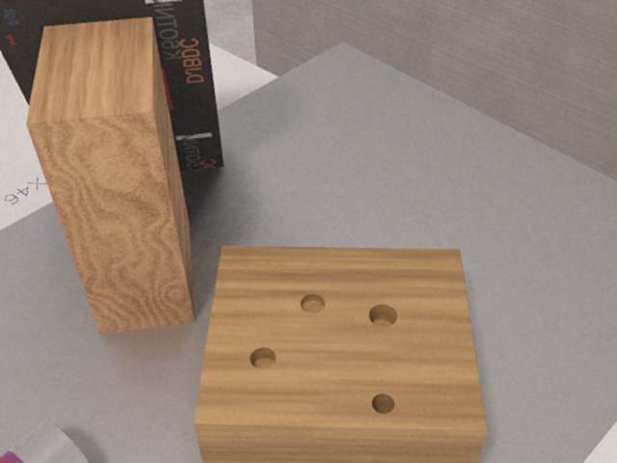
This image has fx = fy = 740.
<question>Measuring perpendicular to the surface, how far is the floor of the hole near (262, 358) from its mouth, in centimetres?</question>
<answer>0.7</answer>
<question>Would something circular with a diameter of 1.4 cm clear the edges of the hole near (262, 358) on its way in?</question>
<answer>no</answer>
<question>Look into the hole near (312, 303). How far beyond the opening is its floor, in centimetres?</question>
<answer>0.4</answer>
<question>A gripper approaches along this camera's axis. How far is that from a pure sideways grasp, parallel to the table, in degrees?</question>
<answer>45</answer>
